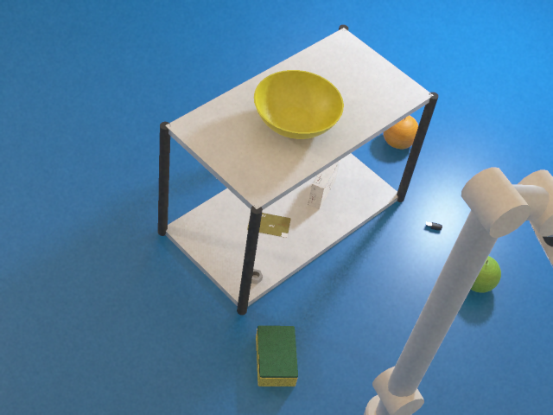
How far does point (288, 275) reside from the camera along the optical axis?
190.3 centimetres

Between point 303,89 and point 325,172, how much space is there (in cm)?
27.1

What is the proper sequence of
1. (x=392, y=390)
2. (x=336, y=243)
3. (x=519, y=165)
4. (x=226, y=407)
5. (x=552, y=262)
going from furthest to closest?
(x=519, y=165) > (x=336, y=243) > (x=226, y=407) > (x=392, y=390) > (x=552, y=262)

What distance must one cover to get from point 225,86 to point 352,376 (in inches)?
32.19

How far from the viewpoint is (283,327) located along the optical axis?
178.9cm

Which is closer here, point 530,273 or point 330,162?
point 330,162

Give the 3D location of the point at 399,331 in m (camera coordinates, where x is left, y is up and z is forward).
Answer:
(-0.244, -0.246, 1.859)

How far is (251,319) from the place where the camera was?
1.839 metres

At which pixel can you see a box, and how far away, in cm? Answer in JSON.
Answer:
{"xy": [322, 185], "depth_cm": 197.1}

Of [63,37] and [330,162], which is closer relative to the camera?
[330,162]

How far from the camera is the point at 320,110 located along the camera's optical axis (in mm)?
1761

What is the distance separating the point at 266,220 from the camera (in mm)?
1982

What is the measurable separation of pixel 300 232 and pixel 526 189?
0.758 metres

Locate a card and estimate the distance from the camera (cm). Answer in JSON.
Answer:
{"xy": [274, 225], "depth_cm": 197.7}

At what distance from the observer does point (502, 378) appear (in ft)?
5.958

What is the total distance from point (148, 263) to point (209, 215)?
0.171 m

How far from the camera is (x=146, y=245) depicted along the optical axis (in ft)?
6.314

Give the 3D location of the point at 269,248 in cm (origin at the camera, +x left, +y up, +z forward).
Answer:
(1.5, -8.5, 193.7)

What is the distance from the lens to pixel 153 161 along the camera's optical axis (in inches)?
81.64
